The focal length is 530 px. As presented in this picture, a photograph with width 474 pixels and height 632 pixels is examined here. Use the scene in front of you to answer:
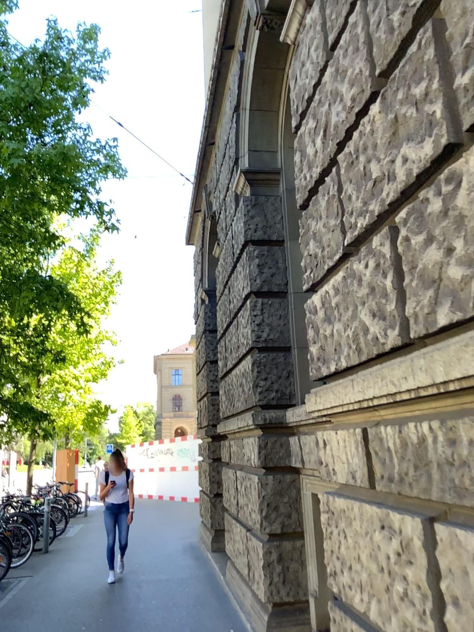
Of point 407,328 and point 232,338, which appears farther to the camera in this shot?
point 232,338

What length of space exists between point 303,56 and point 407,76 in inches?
53.4

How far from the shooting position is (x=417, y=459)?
5.70 feet

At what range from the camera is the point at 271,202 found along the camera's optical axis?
500 centimetres

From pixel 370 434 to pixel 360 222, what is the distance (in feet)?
2.83

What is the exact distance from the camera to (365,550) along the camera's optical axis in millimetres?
2127

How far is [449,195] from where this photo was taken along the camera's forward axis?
1524 mm

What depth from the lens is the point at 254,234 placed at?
192 inches

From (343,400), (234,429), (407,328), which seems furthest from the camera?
(234,429)

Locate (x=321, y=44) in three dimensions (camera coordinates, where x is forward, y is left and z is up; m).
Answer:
(2.64, -0.42, 1.36)

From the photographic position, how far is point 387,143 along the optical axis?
1.93 m

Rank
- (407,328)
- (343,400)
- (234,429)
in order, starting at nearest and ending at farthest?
(407,328)
(343,400)
(234,429)

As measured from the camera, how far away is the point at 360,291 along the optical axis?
2.19 metres

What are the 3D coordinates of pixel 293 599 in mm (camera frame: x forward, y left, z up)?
(4238, -450, -2303)

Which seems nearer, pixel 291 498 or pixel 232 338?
pixel 291 498

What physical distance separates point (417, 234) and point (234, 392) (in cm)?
333

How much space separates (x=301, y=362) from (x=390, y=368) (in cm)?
263

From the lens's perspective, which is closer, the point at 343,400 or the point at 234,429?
the point at 343,400

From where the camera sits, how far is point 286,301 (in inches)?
188

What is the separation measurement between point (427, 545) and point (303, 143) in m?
2.16

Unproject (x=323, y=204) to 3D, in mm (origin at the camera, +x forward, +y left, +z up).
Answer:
(2631, -428, 547)

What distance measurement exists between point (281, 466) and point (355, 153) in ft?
9.49

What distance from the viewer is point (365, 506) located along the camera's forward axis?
212 cm
